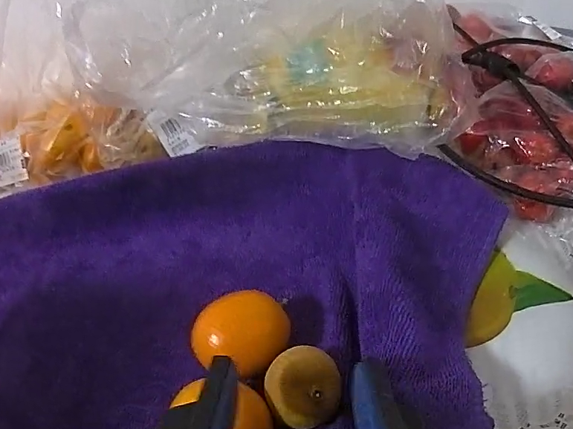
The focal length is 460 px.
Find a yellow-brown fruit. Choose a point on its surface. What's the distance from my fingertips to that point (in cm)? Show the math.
Where the fingertips would meet: pixel (298, 381), depth ≈ 12.9 cm
Yellow-brown fruit: pixel (305, 387), depth ≈ 14.3 cm
Ahead = object depth - fingertip depth = 14.3 - 12.9 = 1.4 cm
Right of the fingertips ≈ 0.2 cm
Down from the fingertips ≈ 0.6 cm
Distance = sqrt(ahead^2 + right^2 + down^2) = sqrt(1.4^2 + 0.2^2 + 0.6^2) = 1.5 cm
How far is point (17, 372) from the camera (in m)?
0.191
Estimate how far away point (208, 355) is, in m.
0.157
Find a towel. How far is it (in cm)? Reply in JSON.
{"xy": [109, 254], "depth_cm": 23.6}
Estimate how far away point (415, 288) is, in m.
0.155
